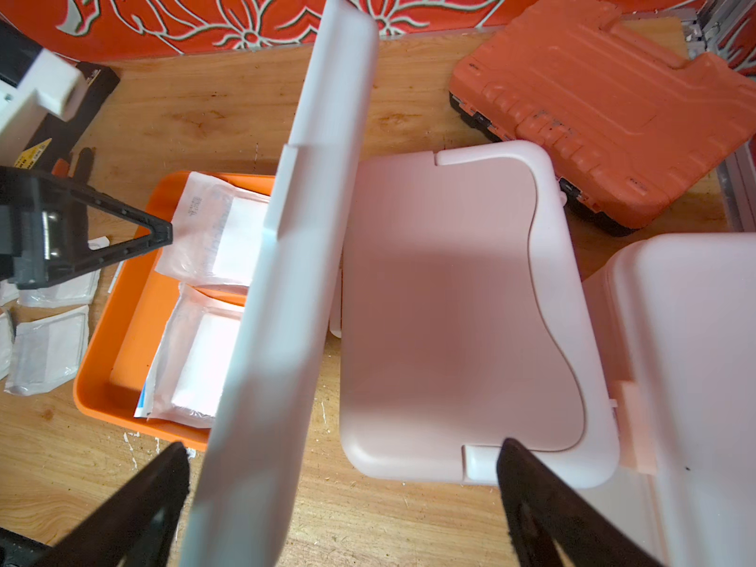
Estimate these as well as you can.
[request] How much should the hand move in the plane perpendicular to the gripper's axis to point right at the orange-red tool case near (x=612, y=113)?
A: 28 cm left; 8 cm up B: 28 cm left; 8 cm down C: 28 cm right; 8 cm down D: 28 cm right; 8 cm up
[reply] D
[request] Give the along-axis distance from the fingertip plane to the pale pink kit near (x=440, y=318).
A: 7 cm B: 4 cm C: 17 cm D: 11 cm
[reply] D
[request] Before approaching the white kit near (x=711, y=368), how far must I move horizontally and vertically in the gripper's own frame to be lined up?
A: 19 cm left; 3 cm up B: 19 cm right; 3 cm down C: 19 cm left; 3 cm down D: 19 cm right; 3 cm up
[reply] B
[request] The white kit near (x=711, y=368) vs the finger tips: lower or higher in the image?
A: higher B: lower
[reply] A
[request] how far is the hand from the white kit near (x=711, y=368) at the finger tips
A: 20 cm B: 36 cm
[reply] A
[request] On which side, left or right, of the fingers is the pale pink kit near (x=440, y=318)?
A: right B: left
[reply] A
